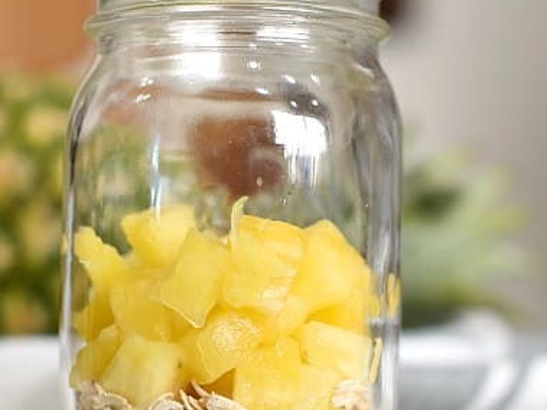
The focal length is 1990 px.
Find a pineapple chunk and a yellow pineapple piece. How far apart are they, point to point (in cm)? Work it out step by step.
Pineapple chunk: pixel (197, 277), depth: about 46.2 cm
Yellow pineapple piece: pixel (261, 262), depth: about 46.5 cm
Gap in the image plane: about 1.6 cm
Depth gap = 46.5 - 46.2 = 0.3 cm
Straight-line distance = sqrt(gap in the image plane^2 + depth gap^2) = sqrt(1.6^2 + 0.3^2) = 1.6 cm
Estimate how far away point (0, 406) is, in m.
0.597
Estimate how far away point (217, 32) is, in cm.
48.4
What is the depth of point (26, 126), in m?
0.870
